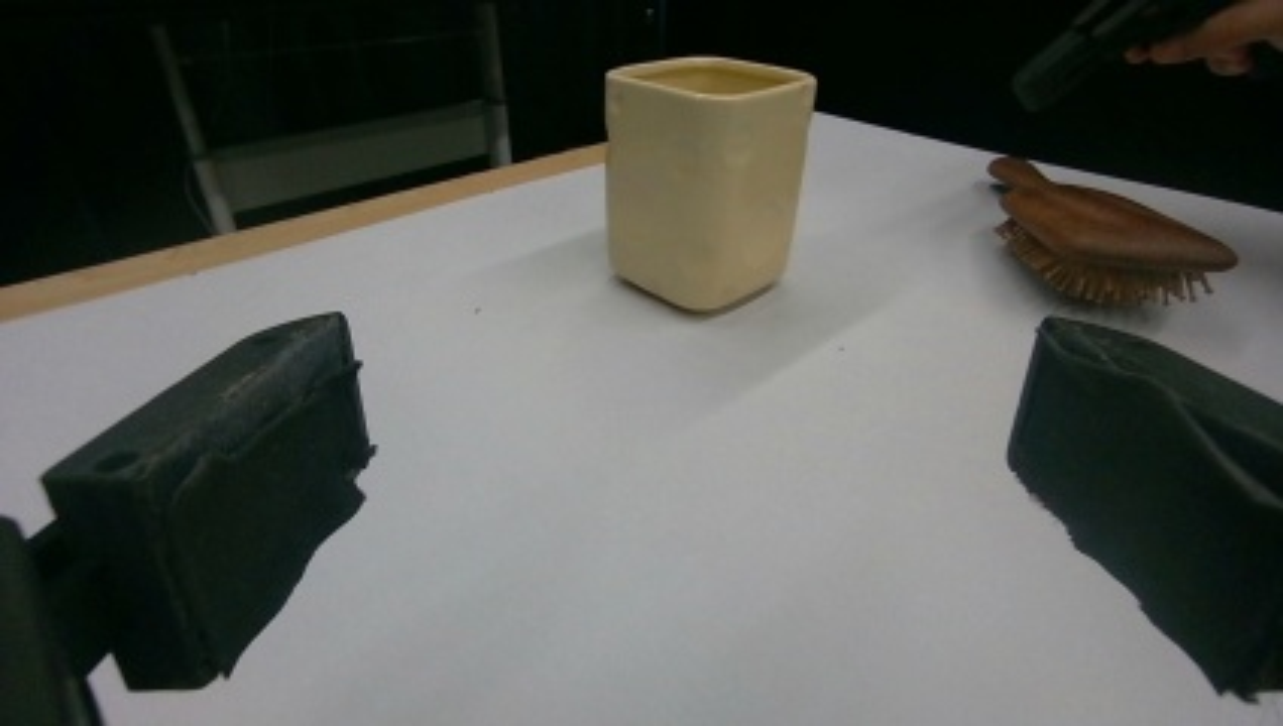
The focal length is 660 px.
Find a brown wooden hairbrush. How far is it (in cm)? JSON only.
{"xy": [1112, 249], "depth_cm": 32.2}
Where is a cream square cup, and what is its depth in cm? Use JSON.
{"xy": [706, 113], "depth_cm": 28.1}
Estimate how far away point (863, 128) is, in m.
0.658
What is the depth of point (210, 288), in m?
0.358
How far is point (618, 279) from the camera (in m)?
0.379
